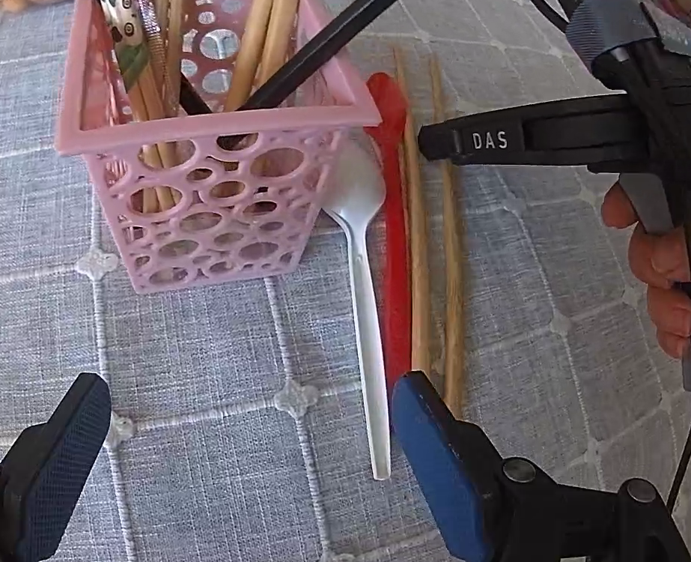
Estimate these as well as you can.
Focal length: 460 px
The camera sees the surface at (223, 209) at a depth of 13.7 centimetres.
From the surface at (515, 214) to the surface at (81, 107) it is 22.5 centimetres.
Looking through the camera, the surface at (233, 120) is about 9.9 centimetres away.
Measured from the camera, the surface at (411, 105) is 26.1 centimetres away.
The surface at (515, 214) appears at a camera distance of 24.9 centimetres.
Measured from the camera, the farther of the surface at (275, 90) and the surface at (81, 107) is the surface at (275, 90).
